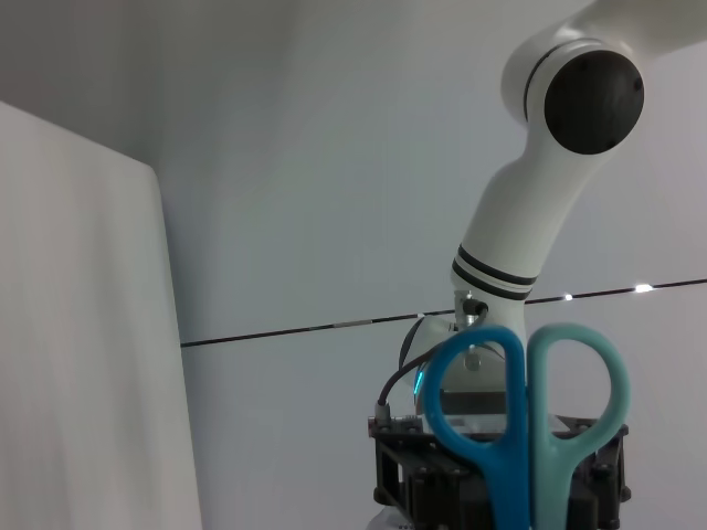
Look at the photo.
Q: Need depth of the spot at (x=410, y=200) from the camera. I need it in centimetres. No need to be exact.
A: about 73 cm
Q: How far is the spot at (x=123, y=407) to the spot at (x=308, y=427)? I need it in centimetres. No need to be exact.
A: about 28 cm
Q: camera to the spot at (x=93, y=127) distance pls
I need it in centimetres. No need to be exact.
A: about 71 cm
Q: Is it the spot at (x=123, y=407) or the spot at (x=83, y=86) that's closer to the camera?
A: the spot at (x=123, y=407)
